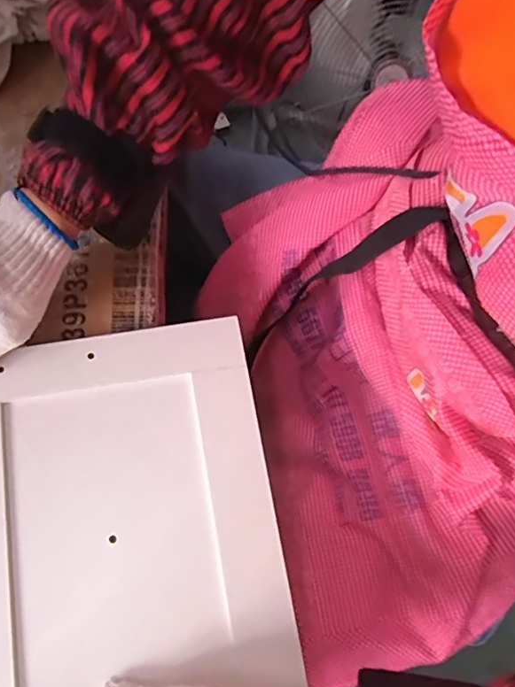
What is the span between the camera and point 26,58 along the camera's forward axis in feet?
1.541

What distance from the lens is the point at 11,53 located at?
18.19 inches

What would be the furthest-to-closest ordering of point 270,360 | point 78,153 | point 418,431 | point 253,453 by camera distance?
point 270,360 > point 418,431 > point 253,453 > point 78,153

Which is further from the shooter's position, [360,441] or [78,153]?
[360,441]

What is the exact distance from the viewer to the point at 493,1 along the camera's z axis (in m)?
0.216

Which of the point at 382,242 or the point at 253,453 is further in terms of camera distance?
the point at 382,242

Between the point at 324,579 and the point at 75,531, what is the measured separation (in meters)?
0.202

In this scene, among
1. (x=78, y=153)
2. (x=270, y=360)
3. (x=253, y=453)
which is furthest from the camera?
(x=270, y=360)

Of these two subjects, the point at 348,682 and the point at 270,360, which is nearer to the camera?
the point at 348,682

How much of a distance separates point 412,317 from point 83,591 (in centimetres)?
29.2

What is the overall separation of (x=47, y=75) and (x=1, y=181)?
0.111 m

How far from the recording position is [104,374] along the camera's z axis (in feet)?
1.181

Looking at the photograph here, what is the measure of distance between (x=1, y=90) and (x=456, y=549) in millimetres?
539

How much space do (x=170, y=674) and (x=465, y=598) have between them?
228 millimetres

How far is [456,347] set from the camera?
0.356m

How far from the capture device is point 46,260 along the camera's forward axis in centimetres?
31.8

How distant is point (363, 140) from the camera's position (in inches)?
18.43

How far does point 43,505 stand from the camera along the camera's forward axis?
318mm

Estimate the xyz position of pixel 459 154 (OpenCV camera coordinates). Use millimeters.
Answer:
(93, -86, 258)

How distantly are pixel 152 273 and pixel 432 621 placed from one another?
345 mm

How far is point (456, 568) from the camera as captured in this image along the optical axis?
38.4 centimetres

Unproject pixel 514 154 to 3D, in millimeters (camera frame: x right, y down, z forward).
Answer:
(100, -72, 220)

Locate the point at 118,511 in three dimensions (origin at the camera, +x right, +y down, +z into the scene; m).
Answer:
(-0.094, 0.114, 0.326)
